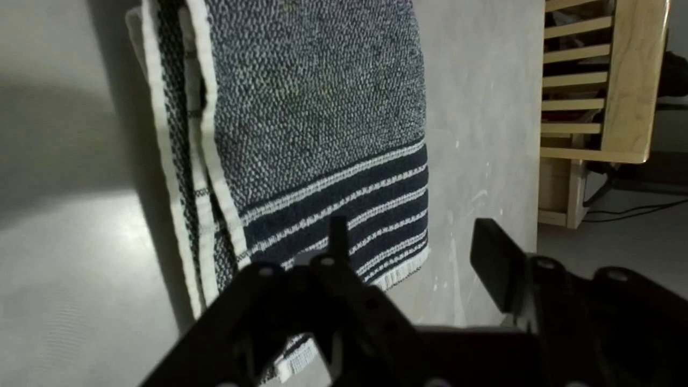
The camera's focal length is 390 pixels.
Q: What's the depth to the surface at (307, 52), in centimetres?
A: That's 24.1cm.
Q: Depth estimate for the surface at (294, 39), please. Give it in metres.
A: 0.233m from the camera.
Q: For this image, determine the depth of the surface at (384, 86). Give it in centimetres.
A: Estimated at 30.4cm.
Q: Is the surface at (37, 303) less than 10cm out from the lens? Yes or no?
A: no
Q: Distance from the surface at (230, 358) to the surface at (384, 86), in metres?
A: My estimate is 0.256m.
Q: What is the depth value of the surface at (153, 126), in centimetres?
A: Its depth is about 19.5cm.
